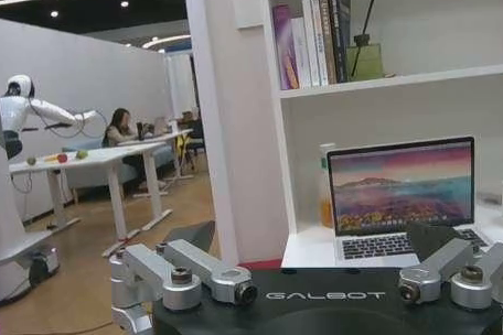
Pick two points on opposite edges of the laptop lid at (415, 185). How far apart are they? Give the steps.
Physical size ≈ 29.4 cm
Edge pixels: (331, 194), (473, 180)
Apparent size = sqrt((473 - 331)^2 + (194 - 180)^2) = 143 px
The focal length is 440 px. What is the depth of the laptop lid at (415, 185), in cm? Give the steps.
Depth = focal length * physical size / apparent size = 440 * 29.4 / 143 = 90.5 cm
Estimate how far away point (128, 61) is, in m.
6.11
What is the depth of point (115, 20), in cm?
692.7
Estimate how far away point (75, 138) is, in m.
4.90
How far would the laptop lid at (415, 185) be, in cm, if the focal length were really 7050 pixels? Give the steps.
Depth = focal length * physical size / apparent size = 7050 * 29.4 / 143 = 1449.4 cm
